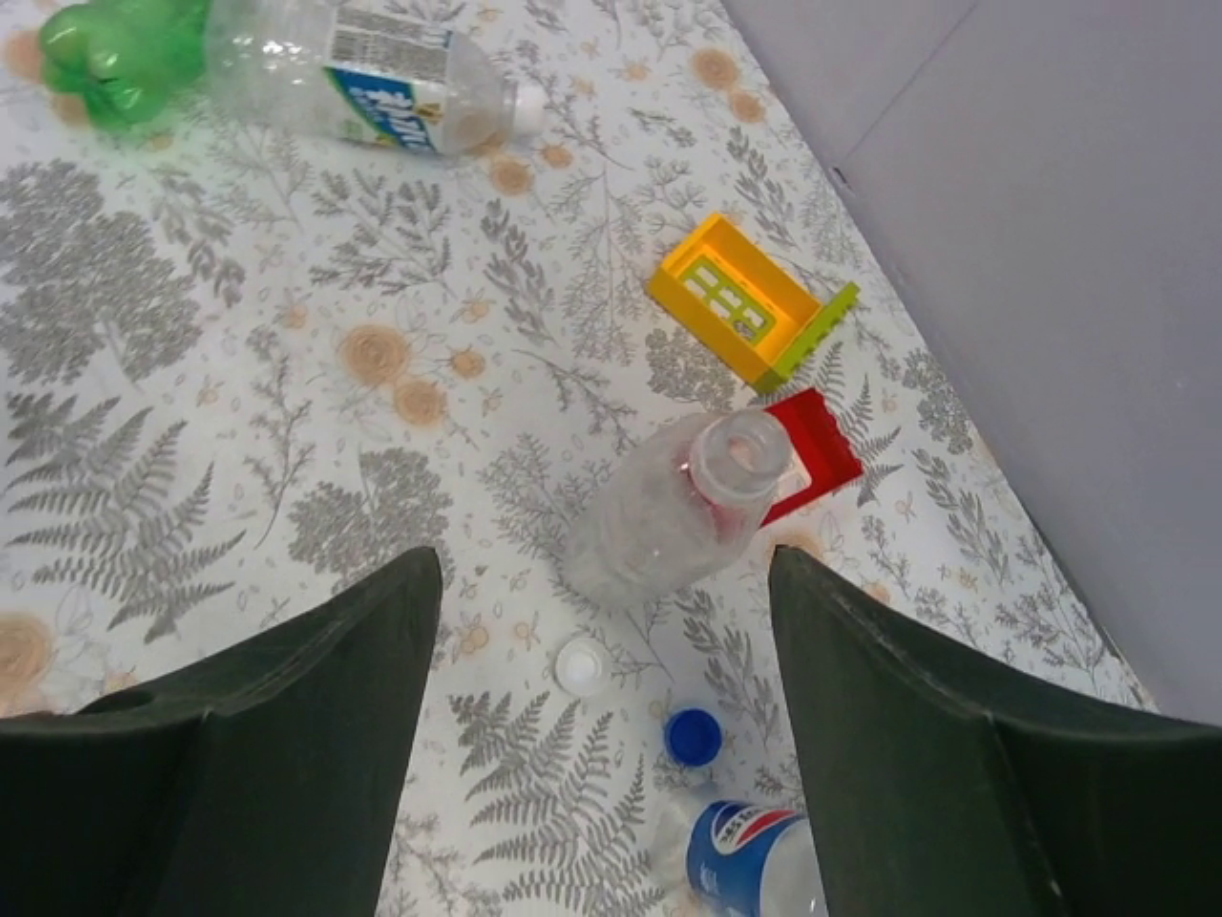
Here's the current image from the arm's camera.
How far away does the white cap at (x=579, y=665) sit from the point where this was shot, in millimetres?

The camera is 422mm from the white cap at (x=579, y=665).

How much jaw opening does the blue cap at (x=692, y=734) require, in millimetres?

Around 31mm, I'd say.

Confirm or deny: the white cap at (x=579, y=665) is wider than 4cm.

nope

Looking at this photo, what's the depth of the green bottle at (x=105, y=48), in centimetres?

I'd estimate 40.4cm.

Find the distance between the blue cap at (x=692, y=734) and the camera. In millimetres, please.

415mm, roughly.

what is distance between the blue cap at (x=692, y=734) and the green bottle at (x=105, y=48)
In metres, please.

Looks like 0.493m.

